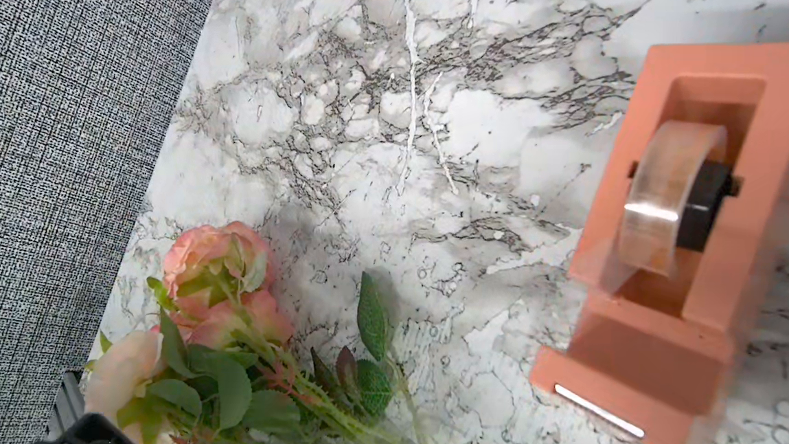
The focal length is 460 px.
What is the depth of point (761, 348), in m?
0.160
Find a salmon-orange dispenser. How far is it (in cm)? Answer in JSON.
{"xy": [721, 137], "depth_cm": 13.8}
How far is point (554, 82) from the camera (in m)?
0.243
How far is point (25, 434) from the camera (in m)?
0.625
